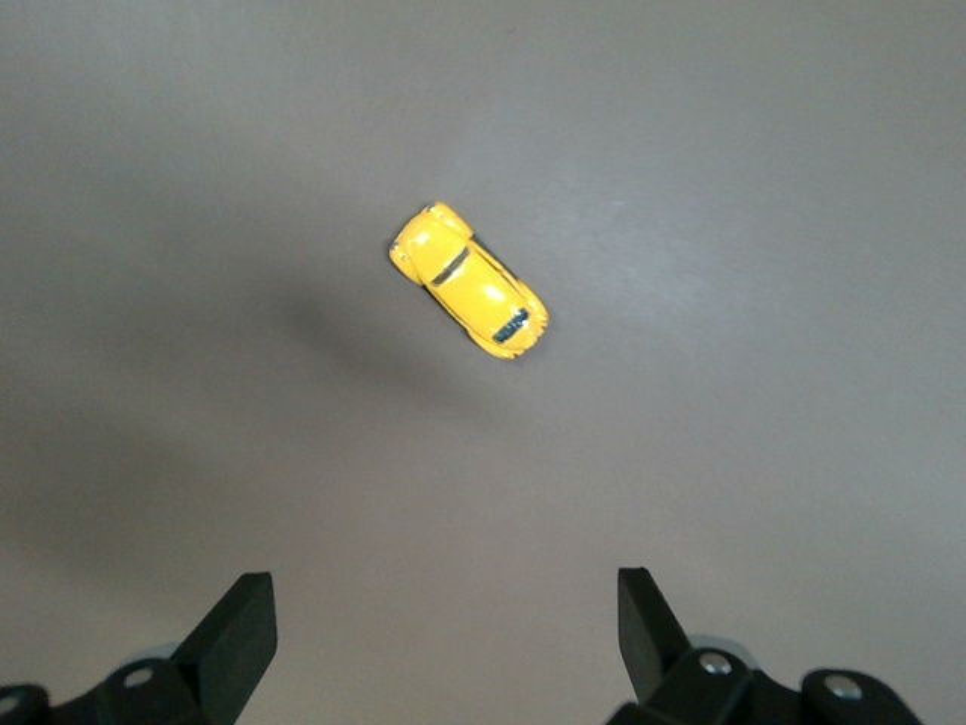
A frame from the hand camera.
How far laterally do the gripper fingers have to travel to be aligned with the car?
1.5 cm to the left
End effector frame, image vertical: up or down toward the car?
up
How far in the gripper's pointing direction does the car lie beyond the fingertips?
17.8 cm
